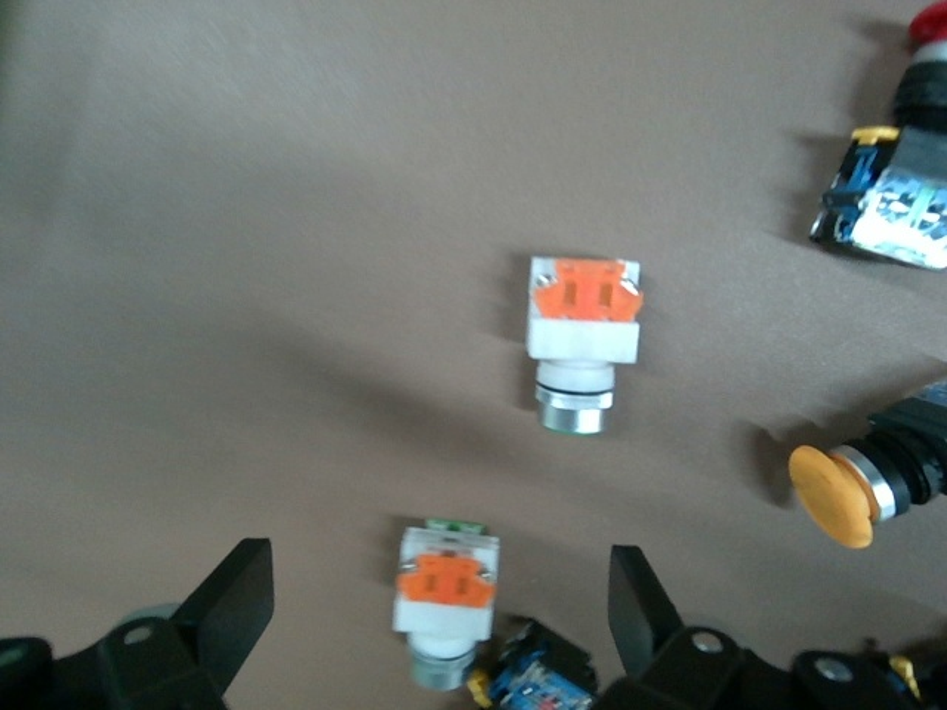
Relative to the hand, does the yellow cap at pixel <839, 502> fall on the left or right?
The yellow cap at pixel <839, 502>? right.

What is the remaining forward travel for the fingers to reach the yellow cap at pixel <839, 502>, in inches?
Approx. 1.3 in.

